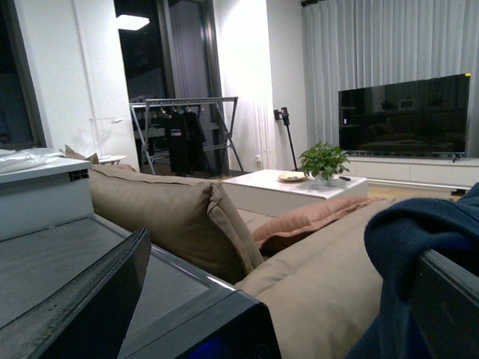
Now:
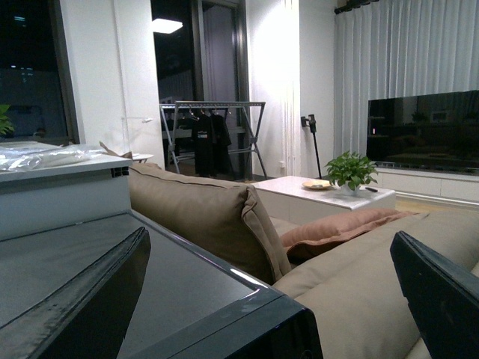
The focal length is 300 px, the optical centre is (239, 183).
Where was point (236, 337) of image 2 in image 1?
[183, 338]
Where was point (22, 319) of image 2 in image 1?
on the gripper
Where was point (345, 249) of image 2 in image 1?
[314, 238]
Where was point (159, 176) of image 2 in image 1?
[125, 177]
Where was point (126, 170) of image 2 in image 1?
[86, 173]
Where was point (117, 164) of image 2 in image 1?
[74, 167]
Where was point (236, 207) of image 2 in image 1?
[201, 204]
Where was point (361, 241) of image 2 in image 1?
[331, 229]
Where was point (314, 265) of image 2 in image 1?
[284, 257]
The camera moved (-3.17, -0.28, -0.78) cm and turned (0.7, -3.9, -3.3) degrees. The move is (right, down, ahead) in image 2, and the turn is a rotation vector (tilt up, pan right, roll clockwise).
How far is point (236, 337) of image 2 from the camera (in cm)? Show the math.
Same point in image 1: (183, 338)
Lens distortion: small
Without the rotation = (183, 338) rotated by (-0.7, 3.9, 3.3) degrees = (195, 338)
Disparity in x = 195 - 236 = -41 px
Pixels from centre = 195 - 239 = -44 px
Depth = (focal length · move right - pixels from centre · move ahead) / disparity = (300 · (-3.17) - (-44) · (-0.78)) / (-41) = (-951 - 34.32) / (-41) = -985.32 / (-41) = 24.0 cm
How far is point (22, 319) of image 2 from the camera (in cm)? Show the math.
Same point in image 1: it moves with the camera, so can't triangulate
Depth ≈ 6.1 cm
